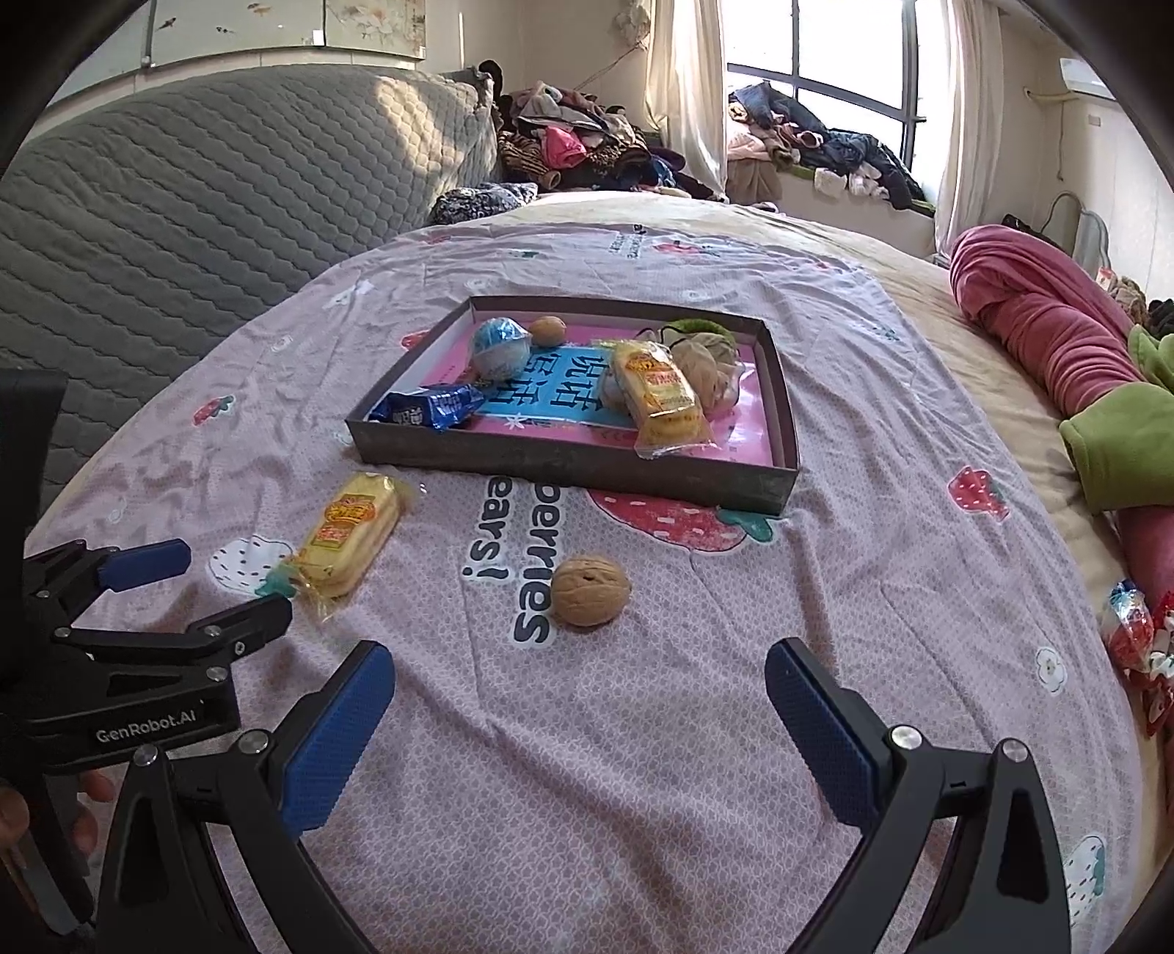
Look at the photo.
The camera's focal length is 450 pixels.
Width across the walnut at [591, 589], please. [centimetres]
3.5 cm
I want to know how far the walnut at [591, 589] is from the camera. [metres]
0.191 m
